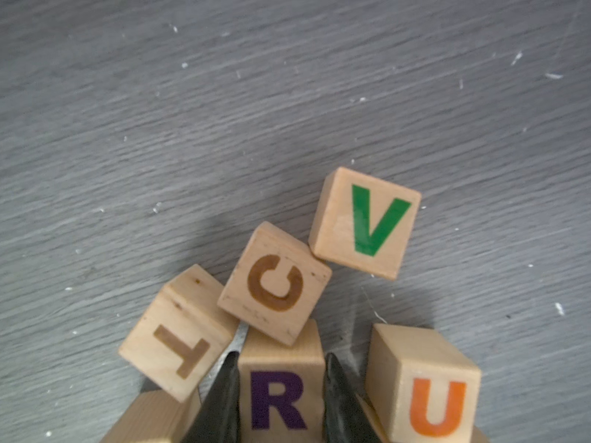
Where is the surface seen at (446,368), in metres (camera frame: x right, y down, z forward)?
(0.051, 0.046, 0.084)

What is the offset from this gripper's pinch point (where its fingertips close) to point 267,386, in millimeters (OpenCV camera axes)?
(-9, -2, -16)

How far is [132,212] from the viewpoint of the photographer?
10.9cm

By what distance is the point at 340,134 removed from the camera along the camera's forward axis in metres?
0.106

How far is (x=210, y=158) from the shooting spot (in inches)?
4.21

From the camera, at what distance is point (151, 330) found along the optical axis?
0.081 metres

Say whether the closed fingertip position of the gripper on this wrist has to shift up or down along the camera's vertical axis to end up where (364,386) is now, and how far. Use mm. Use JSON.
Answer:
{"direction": "down", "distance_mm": 19}

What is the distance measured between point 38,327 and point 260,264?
116 mm

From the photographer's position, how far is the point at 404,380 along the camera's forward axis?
0.276 feet

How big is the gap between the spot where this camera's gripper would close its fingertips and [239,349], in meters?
0.030

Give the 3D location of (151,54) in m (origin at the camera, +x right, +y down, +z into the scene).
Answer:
(-0.061, -0.066, 0.104)

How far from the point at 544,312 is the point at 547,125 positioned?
0.076 m

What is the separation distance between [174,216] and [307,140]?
0.066 m

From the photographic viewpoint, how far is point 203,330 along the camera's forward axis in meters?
0.081

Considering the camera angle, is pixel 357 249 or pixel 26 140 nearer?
pixel 357 249

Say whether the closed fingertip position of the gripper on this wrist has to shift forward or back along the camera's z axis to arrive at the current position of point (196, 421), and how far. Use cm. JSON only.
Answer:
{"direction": "back", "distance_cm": 3.2}

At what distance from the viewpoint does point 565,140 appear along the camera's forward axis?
10.6cm

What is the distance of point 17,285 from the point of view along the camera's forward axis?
0.365ft

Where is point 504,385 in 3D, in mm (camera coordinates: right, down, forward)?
(96, 70, 114)

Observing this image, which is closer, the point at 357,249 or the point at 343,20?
the point at 357,249

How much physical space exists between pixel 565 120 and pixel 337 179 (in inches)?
4.23

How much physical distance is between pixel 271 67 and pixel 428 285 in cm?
11.1

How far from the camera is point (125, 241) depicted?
11.0cm

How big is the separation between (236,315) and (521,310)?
124 mm
